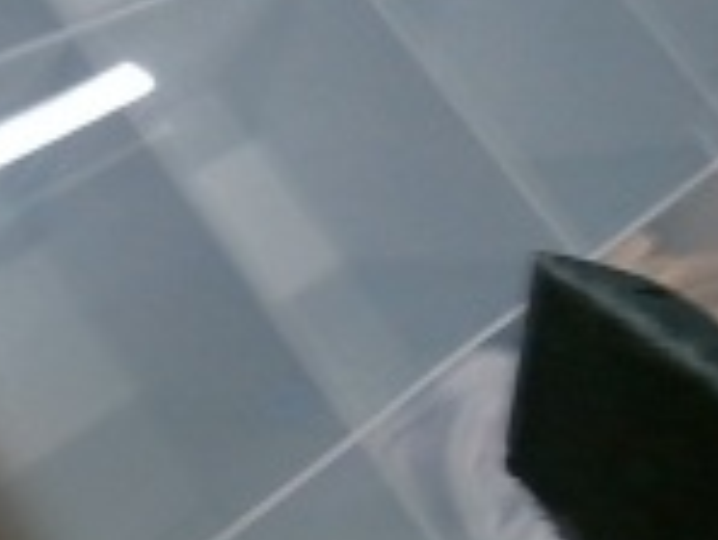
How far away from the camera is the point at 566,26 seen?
0.771 ft

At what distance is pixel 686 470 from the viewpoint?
0.285 feet

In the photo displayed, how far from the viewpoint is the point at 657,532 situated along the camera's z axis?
0.09 m

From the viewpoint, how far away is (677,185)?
23.2 centimetres

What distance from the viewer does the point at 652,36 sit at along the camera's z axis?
24.5 centimetres

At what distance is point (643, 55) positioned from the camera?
24.1 centimetres

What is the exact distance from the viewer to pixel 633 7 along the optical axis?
24.6 centimetres

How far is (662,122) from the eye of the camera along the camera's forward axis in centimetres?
23.6

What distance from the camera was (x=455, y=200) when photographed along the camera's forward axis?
0.648 ft
